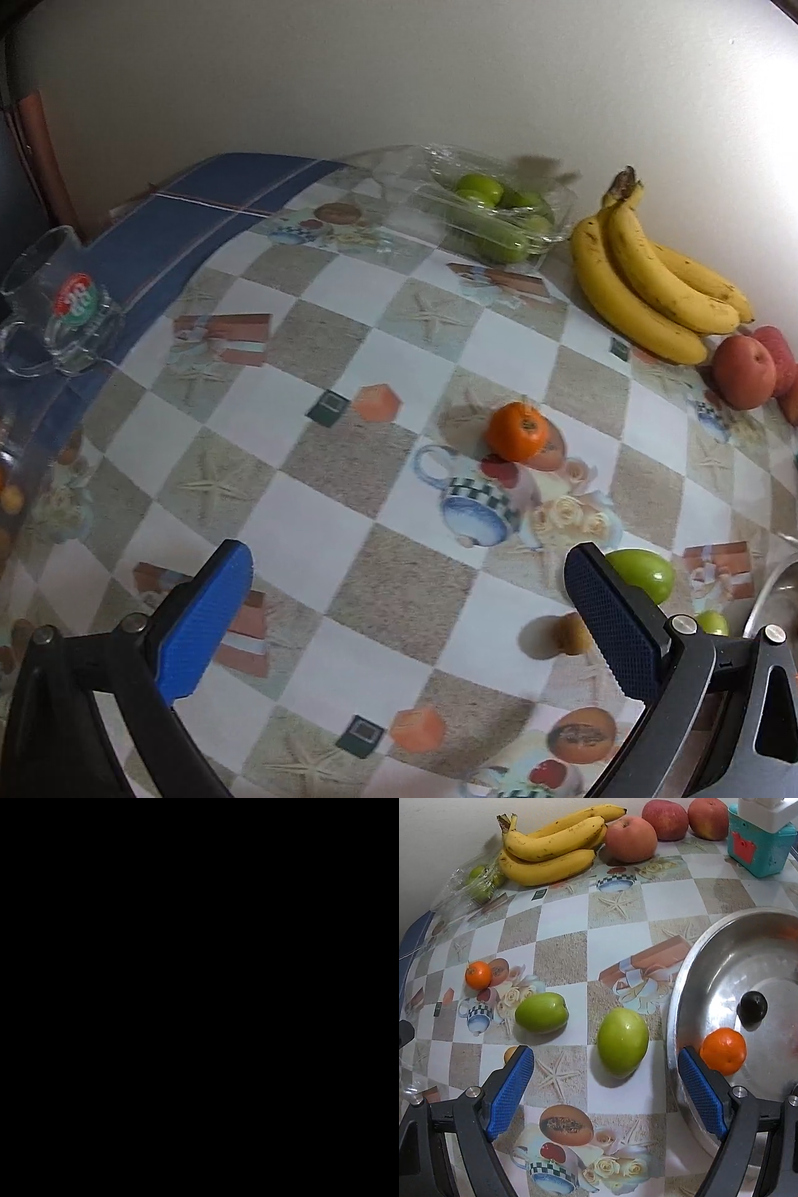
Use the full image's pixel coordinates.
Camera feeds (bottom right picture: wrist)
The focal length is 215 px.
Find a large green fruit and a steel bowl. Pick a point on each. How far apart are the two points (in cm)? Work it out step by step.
Large green fruit: at (623, 1043), depth ≈ 14.8 cm
Steel bowl: at (679, 1016), depth ≈ 14.7 cm
Gap across the image ≈ 4.4 cm
Depth gap = 14.8 - 14.7 = 0.1 cm
Total distance = √(gap across the image² + depth gap²) = √(4.4² + 0.1²) = 4.4 cm
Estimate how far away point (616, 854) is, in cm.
24.9
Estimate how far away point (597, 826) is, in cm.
23.6
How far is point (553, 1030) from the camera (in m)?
0.186
